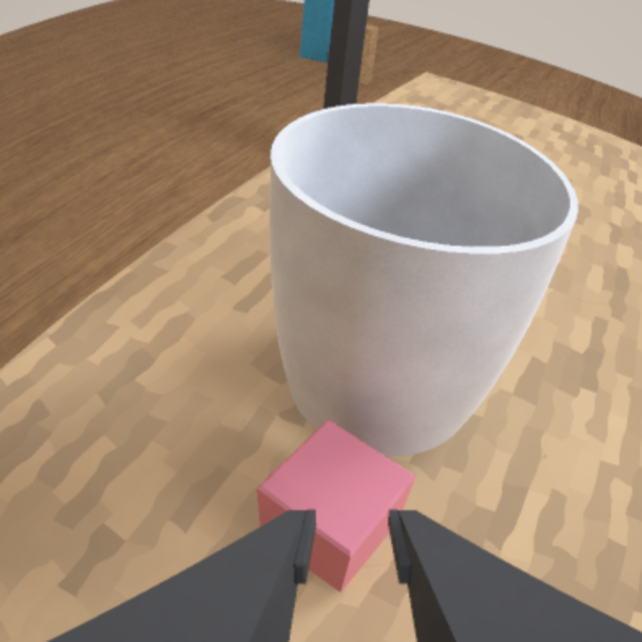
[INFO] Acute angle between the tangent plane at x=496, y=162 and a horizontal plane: 90 deg
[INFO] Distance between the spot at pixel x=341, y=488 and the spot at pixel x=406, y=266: 7 cm
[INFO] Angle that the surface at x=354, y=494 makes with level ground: 0 deg
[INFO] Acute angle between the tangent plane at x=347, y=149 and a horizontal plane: 89 deg
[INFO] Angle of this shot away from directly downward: 47 deg
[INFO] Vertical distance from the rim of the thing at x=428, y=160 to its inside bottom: 10 cm
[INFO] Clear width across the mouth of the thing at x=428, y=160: 9 cm
